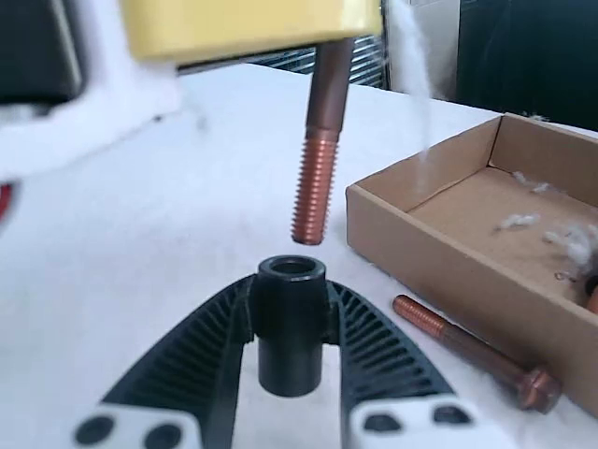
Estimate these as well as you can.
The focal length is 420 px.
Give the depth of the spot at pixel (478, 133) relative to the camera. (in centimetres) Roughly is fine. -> Approximately 31 centimetres.
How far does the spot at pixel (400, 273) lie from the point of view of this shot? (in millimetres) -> Approximately 242 millimetres.
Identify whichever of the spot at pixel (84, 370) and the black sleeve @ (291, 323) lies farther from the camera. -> It's the spot at pixel (84, 370).
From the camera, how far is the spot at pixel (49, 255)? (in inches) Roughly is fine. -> It's roughly 11 inches from the lens.
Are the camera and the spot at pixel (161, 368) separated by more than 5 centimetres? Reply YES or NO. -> YES
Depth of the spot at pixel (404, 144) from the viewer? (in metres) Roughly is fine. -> Around 0.41 metres.
